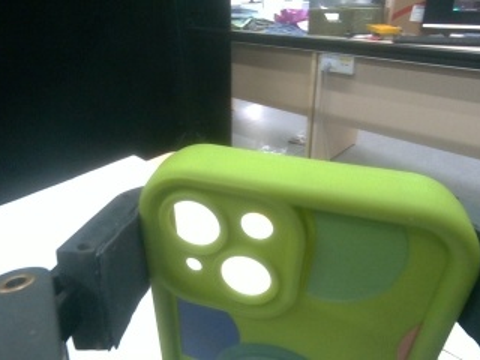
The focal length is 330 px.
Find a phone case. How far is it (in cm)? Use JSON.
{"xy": [314, 254], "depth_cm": 7.6}
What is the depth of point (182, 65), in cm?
151.4
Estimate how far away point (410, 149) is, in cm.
221.6
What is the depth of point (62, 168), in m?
1.211
